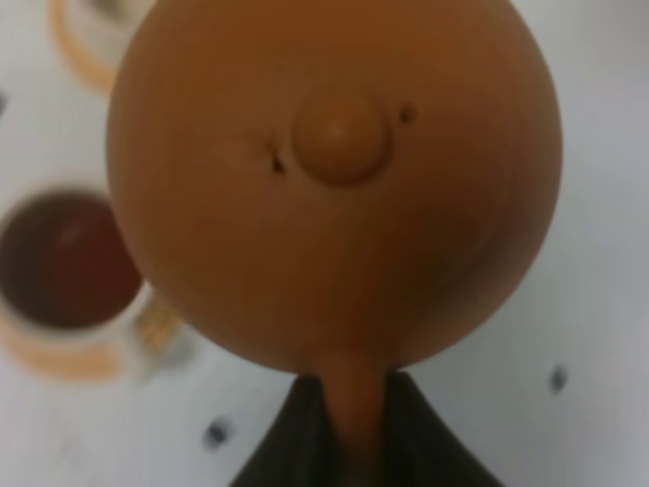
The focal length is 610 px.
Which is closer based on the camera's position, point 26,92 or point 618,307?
point 26,92

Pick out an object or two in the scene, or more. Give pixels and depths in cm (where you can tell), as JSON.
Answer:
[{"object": "orange coaster", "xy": [61, 355], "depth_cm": 22.6}, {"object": "teapot", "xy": [335, 183]}, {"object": "full cup", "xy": [64, 259], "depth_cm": 22.7}]

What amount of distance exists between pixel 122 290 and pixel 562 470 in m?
0.212

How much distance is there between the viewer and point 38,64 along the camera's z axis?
24.3 centimetres

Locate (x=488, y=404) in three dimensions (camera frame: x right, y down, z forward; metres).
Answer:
(0.075, 0.071, 0.279)

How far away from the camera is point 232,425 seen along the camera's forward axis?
0.243 meters

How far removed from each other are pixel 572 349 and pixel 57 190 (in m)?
0.242

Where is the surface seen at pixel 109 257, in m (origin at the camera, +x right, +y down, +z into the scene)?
(-0.081, 0.004, 0.232)

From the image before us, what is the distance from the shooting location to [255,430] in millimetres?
245

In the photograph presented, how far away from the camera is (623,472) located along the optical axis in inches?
11.62

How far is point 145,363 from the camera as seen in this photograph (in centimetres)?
23.7

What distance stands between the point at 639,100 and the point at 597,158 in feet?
0.156

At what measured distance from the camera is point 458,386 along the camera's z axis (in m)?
0.276

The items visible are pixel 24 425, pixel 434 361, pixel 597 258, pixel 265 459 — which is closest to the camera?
pixel 265 459

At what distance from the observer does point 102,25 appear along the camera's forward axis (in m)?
0.243

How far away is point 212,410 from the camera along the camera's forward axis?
241 millimetres

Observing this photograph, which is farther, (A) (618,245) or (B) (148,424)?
(A) (618,245)

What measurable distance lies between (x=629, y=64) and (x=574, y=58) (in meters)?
0.036
